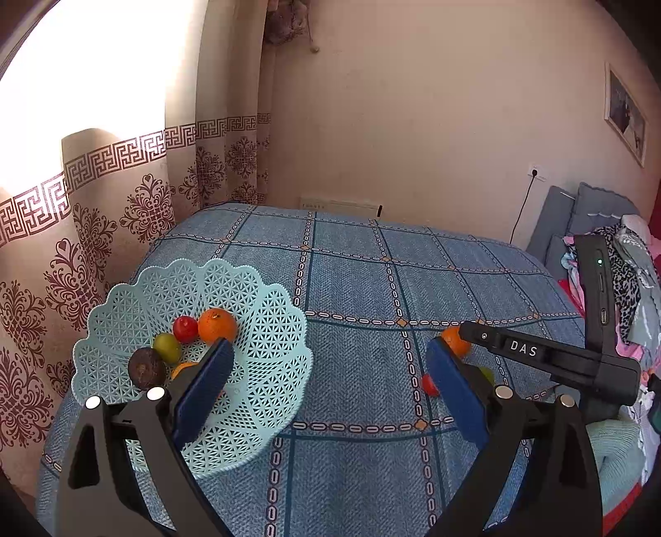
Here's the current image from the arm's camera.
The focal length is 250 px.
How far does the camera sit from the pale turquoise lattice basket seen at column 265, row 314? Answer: It's 24.6 centimeters away.
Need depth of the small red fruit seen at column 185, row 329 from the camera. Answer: I'd estimate 21.6 centimeters.
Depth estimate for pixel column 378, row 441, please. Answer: About 18.2 centimeters.
